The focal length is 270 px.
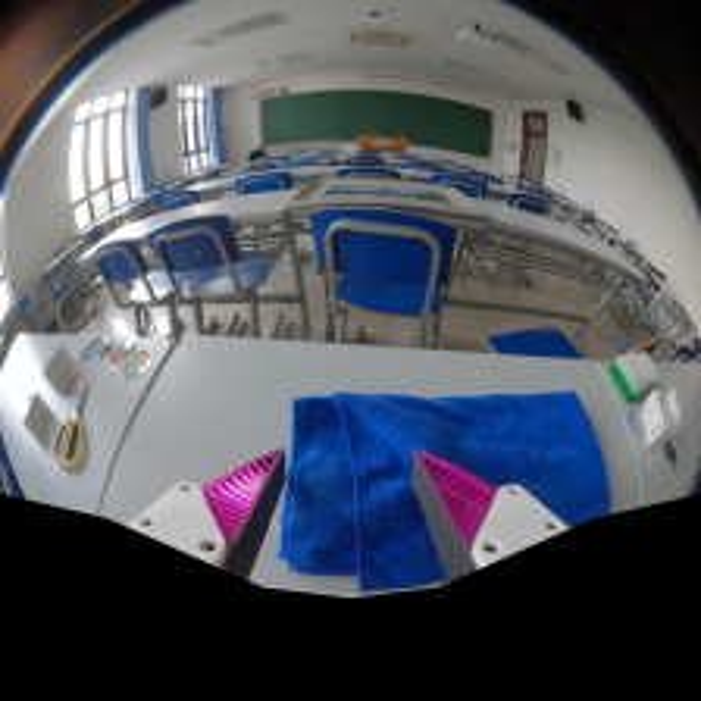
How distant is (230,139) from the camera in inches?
186.43

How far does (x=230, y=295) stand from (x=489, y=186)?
6.178 ft

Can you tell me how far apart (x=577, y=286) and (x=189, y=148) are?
7.429m

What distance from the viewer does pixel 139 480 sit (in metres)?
0.176

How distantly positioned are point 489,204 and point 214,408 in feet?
3.981

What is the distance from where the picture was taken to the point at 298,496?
177mm

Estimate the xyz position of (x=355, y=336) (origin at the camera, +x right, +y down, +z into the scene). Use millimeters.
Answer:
(23, -71, 1483)

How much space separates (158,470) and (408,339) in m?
1.402

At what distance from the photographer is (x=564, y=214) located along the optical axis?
2.715m

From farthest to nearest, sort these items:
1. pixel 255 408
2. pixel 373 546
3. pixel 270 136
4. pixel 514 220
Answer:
pixel 270 136, pixel 514 220, pixel 255 408, pixel 373 546

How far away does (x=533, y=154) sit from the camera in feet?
12.274

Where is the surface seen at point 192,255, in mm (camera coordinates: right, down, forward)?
(-562, -335, 813)

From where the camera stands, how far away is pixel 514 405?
23.1cm

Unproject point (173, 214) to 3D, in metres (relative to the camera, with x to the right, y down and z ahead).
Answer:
(-0.838, -0.639, 0.969)

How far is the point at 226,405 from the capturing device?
24.8cm

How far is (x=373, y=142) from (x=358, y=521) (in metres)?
5.710

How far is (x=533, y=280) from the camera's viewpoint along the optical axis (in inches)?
85.32

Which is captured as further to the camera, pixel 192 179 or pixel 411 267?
pixel 192 179

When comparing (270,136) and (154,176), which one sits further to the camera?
(270,136)

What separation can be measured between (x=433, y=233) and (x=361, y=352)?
0.454 m

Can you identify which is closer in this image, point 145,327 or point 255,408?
point 255,408

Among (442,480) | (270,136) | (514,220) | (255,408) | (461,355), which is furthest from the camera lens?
(270,136)

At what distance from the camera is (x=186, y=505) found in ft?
0.249
